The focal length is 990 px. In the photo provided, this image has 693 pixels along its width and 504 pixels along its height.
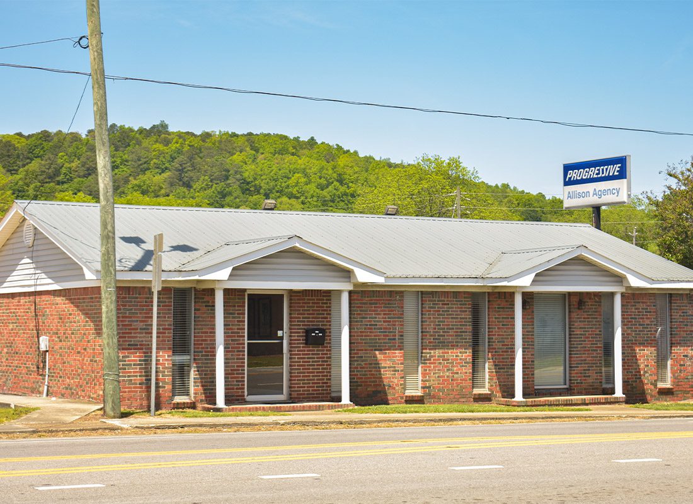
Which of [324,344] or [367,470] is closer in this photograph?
[367,470]

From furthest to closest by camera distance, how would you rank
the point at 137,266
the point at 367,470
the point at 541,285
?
the point at 541,285, the point at 137,266, the point at 367,470

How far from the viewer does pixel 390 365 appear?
23234 mm

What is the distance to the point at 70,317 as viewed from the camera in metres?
22.0

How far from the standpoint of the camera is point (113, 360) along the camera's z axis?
715 inches

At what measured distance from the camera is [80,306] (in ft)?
71.0

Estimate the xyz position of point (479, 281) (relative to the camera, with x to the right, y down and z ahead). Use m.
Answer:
(3.16, 0.70, 23.64)

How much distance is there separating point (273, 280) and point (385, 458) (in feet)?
28.5

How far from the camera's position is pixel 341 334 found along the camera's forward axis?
22.6 metres

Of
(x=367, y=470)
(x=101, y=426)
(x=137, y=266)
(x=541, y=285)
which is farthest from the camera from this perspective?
(x=541, y=285)

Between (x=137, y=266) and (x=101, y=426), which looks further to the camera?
(x=137, y=266)

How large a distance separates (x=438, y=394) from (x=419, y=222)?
21.0ft

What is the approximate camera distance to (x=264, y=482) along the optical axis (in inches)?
419

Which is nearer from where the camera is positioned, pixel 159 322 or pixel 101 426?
pixel 101 426

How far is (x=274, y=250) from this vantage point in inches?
817

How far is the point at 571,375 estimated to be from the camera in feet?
83.2

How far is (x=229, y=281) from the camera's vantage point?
808 inches

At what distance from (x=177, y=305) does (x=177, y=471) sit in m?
10.0

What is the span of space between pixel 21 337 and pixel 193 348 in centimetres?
562

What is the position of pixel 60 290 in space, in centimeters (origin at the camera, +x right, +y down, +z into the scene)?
(-651, 88, 2256)

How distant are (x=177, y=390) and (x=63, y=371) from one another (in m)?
3.15

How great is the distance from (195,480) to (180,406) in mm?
10213

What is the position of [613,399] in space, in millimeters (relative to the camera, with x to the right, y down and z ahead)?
(6640, 3661, 24656)
